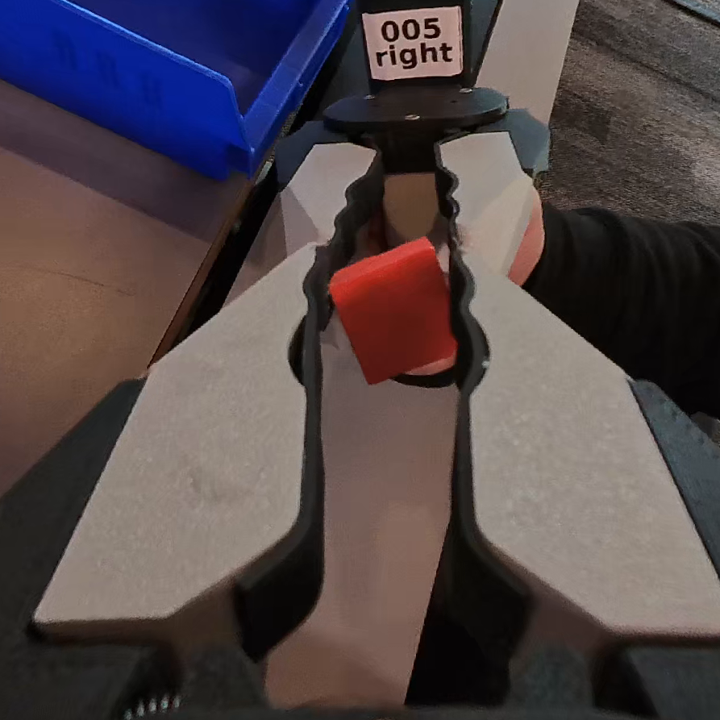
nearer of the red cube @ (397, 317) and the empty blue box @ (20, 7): the red cube
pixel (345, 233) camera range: 18.3 cm
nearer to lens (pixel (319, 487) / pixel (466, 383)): pixel (319, 487)
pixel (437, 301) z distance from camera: 14.2 cm
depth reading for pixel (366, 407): 36.7 cm
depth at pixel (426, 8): 24.3 cm
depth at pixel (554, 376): 9.3 cm
